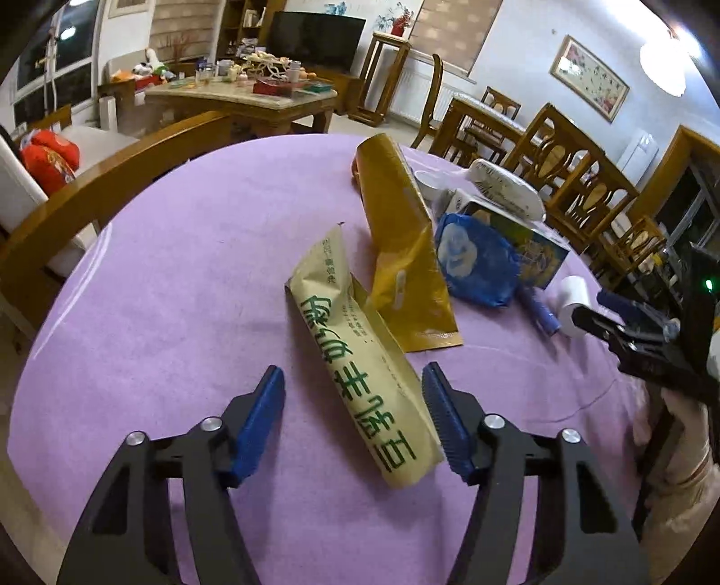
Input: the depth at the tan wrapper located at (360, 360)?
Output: Close to 118 mm.
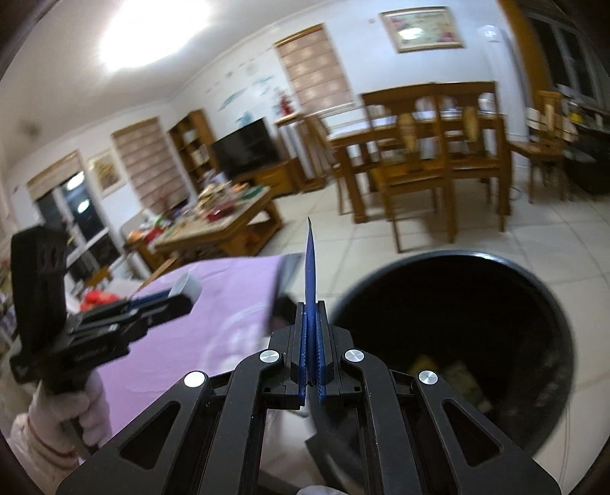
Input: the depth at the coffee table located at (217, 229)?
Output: Close to 1804 mm.
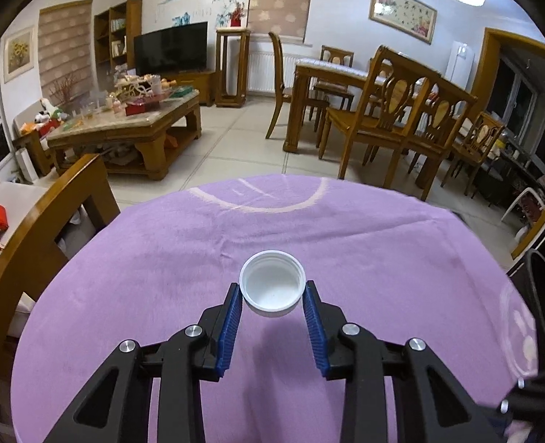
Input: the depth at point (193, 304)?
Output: Close to 143 mm.
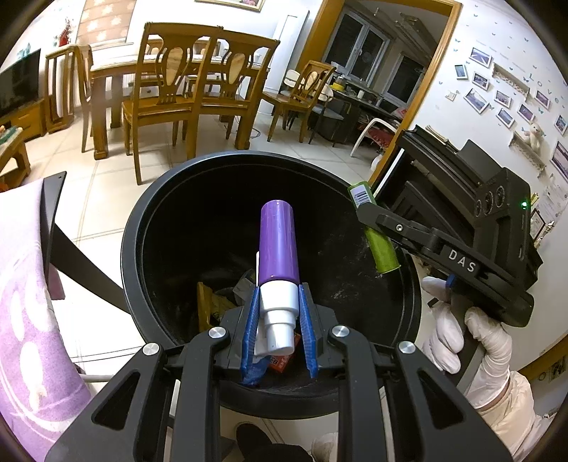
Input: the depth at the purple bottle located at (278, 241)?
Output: Close to 140 mm.
